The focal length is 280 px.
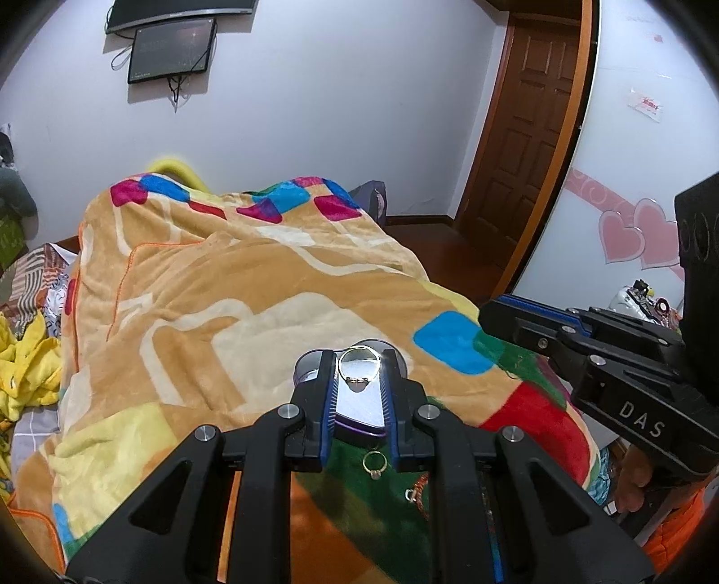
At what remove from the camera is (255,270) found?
13.26 inches

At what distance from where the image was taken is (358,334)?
31.1 cm

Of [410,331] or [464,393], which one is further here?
[410,331]

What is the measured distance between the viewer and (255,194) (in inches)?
29.51

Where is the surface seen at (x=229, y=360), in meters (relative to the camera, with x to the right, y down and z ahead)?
(-0.129, 0.070, 0.244)

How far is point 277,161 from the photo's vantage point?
1306 mm

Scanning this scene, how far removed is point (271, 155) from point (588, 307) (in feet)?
5.398

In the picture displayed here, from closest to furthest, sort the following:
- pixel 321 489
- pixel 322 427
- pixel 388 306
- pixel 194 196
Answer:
pixel 322 427 → pixel 321 489 → pixel 388 306 → pixel 194 196

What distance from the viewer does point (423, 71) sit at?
1286 millimetres

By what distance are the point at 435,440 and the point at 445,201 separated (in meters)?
2.295

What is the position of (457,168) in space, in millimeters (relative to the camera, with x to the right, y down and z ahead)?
(772, -963, 1950)

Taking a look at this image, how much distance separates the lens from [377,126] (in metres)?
1.434

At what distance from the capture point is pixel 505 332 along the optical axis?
0.119 metres

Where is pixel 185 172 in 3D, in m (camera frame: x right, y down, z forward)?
(-0.845, -0.564, 1.053)

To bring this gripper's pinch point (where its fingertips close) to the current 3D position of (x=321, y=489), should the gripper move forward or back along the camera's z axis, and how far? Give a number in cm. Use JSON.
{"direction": "forward", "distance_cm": 3.2}

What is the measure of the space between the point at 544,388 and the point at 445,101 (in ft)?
6.209

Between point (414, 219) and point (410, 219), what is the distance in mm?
46

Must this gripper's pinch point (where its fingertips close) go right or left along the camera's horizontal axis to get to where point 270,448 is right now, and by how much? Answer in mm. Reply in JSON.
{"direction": "left", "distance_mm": 23}

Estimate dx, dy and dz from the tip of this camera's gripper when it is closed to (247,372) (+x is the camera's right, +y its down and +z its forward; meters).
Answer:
(-0.108, 0.044, 0.111)

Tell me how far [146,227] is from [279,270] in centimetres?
34.1

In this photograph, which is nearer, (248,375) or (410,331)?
(248,375)

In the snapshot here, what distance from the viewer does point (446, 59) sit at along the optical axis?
1.272 meters

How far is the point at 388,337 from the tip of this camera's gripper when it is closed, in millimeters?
188

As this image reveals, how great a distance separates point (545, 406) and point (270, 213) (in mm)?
724

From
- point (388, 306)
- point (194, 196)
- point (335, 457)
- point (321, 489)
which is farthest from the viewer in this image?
point (194, 196)

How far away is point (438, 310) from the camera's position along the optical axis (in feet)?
1.190

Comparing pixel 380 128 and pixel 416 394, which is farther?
pixel 380 128
